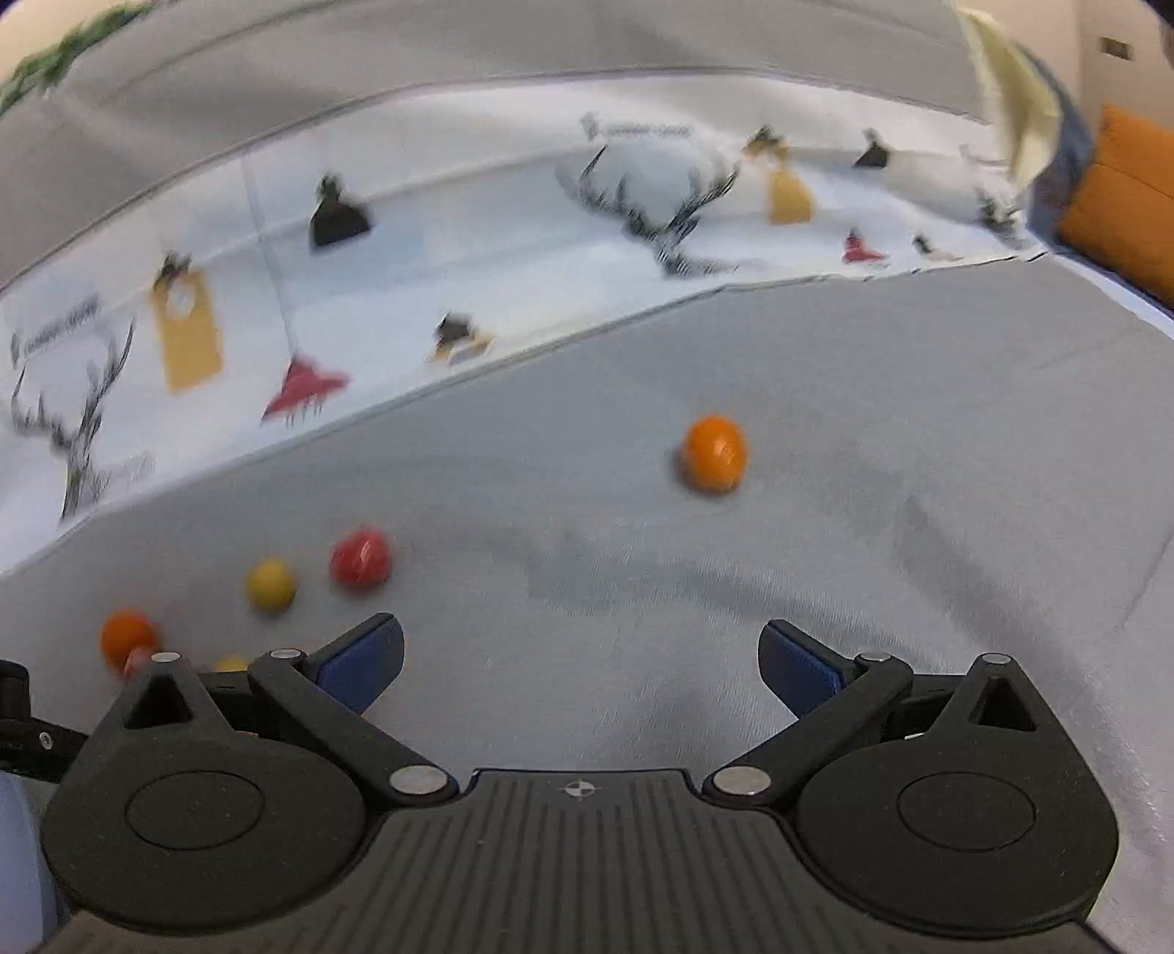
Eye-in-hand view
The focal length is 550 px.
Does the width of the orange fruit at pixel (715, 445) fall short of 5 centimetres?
Yes.
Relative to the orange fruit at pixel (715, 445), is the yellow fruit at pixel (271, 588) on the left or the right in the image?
left
